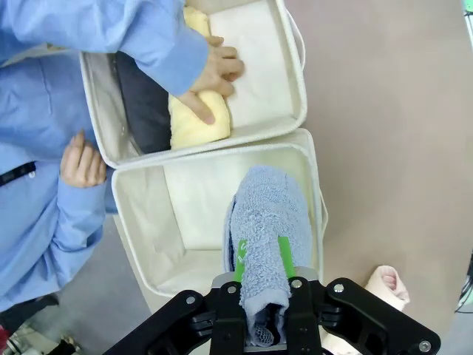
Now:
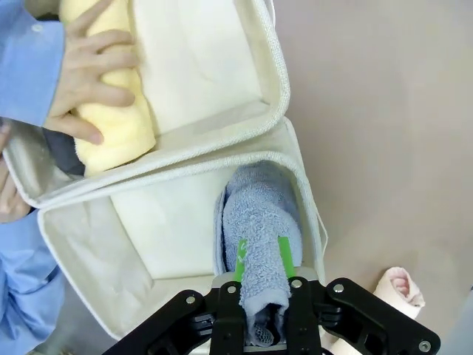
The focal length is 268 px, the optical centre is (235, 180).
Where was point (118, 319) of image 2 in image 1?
[154, 273]
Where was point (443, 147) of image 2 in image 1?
[430, 167]
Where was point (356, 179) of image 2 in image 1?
[357, 184]
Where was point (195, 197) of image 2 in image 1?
[233, 183]
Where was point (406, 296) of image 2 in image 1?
[393, 290]
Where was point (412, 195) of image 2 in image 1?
[402, 203]
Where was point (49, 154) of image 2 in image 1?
[127, 132]
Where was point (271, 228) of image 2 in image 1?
moved
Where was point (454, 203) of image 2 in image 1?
[440, 216]
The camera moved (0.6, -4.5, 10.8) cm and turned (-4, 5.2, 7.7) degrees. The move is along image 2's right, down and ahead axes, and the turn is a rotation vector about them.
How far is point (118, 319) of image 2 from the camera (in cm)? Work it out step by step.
In image 1: (154, 273)
Lens distortion: too large to triangulate
Depth by eye ≈ 31.5 cm
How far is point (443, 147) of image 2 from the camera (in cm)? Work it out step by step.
In image 1: (430, 167)
Lens distortion: too large to triangulate
Depth by eye ≈ 28.2 cm
